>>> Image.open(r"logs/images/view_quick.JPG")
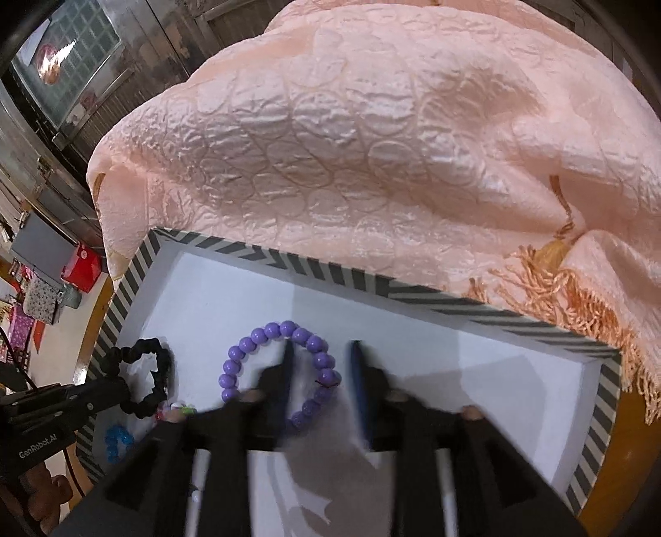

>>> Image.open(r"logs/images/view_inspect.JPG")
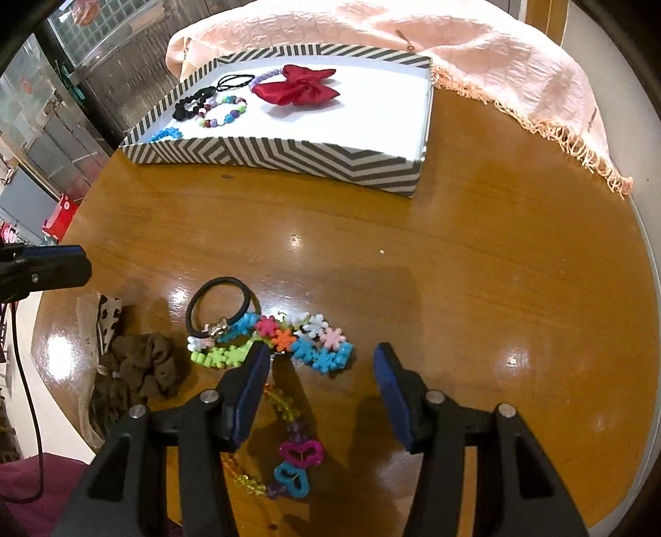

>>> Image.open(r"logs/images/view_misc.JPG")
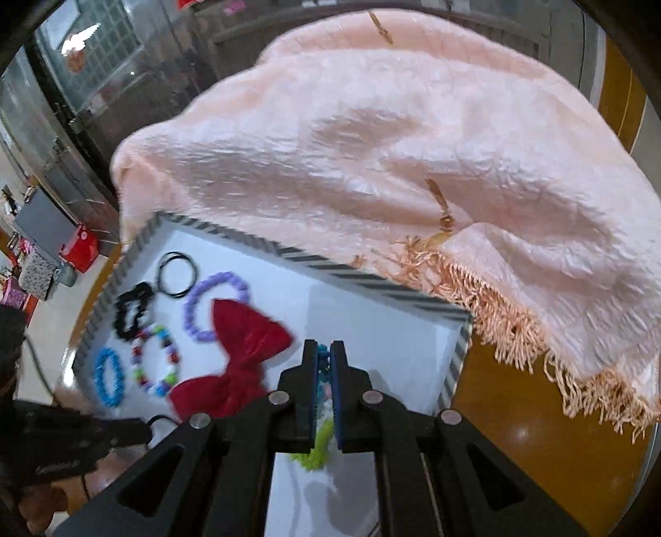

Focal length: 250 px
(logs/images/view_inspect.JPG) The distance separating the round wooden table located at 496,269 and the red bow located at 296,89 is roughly 23.3 centimetres.
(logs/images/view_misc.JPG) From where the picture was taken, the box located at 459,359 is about 13.0 centimetres away.
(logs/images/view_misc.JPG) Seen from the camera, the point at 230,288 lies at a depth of 21.6 centimetres.
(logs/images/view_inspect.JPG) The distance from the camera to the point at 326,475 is 10.6 centimetres.
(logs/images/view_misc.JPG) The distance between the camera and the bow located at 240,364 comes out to 16.3 centimetres.
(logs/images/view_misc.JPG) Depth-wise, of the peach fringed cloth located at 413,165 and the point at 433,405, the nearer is the point at 433,405.
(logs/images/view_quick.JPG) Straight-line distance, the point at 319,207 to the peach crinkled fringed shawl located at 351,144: 6.4 centimetres.
